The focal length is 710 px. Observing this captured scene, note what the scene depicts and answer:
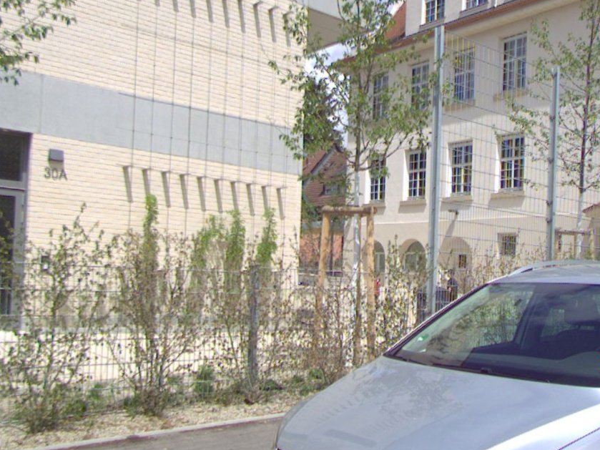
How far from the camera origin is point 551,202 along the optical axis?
91.1ft

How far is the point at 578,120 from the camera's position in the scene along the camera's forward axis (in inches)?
1036

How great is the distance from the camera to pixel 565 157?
2738 centimetres

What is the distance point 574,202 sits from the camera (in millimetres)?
26799

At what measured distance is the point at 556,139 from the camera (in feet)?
91.3

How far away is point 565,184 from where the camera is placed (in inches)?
1077

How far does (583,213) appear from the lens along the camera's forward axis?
84.7 ft
